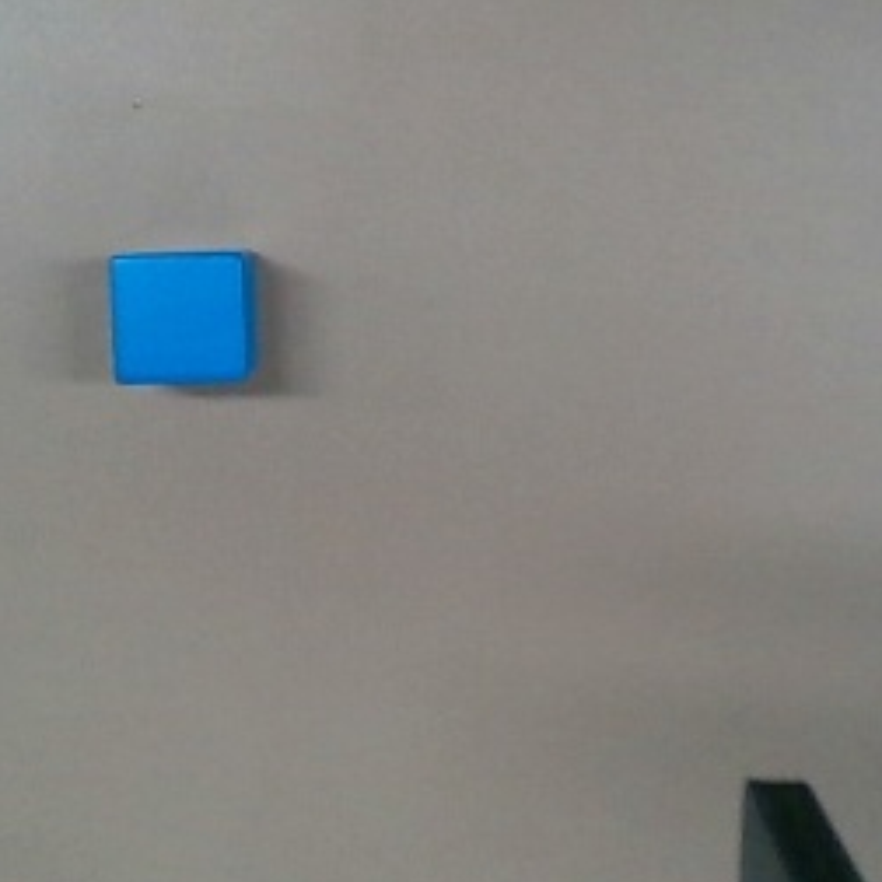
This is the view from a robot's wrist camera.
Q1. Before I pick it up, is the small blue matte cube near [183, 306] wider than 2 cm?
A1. yes

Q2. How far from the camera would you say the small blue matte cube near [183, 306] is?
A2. approximately 0.508 m

